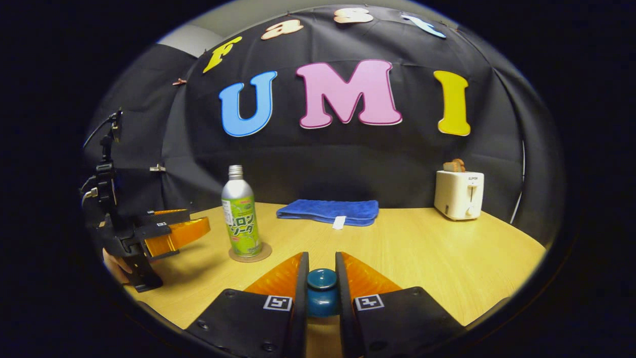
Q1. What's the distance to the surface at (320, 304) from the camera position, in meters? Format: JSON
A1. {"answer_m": 0.079}

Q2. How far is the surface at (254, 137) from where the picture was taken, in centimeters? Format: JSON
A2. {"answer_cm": 68.3}

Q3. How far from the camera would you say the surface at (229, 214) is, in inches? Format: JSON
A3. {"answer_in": 10.2}

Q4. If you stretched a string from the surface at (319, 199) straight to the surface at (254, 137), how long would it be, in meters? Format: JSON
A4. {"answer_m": 0.438}

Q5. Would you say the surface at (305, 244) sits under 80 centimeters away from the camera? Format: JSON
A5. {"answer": true}

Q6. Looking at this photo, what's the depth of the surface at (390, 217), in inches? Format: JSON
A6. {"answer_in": 20.7}

